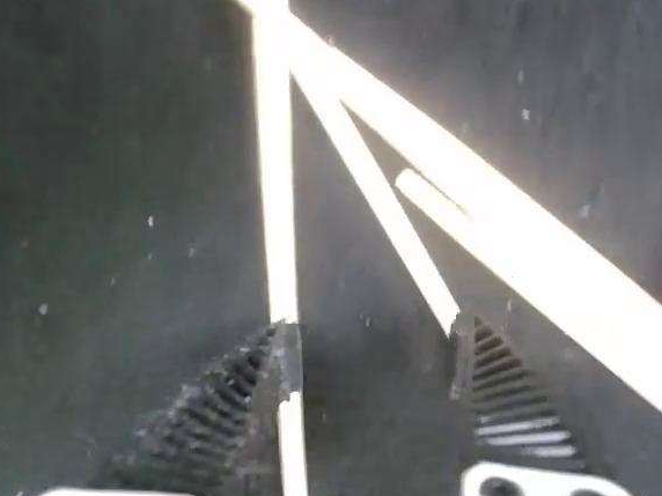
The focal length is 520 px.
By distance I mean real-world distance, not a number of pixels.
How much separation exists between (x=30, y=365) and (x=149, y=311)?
0.110ft

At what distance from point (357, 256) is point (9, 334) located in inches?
3.46

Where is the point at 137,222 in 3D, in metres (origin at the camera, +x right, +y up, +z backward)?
(-0.045, 0.006, -0.123)

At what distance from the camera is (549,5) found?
118 millimetres

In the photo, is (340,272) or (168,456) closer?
(168,456)

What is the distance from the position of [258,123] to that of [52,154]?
0.04 m

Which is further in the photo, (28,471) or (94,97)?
(28,471)

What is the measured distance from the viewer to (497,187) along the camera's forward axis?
0.439 ft

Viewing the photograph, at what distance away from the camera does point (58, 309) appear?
0.13 m

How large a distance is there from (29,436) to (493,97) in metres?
0.15

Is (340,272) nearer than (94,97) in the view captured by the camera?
No

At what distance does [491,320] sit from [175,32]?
0.355 feet

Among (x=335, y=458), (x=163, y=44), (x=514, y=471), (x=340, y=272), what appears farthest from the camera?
(x=335, y=458)

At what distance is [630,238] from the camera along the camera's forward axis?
0.15m

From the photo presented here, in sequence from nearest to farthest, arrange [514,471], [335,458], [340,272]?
[514,471], [340,272], [335,458]

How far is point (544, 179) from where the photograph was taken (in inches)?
5.33

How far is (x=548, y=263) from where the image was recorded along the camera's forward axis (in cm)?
14.3

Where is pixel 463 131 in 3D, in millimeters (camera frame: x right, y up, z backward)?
(32, 28, -127)

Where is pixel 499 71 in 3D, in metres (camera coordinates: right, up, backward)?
(0.039, 0.041, -0.122)

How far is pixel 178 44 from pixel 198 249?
4.6 centimetres

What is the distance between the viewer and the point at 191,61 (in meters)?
0.11

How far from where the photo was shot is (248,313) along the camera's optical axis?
0.453 ft

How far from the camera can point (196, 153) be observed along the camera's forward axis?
0.12 meters
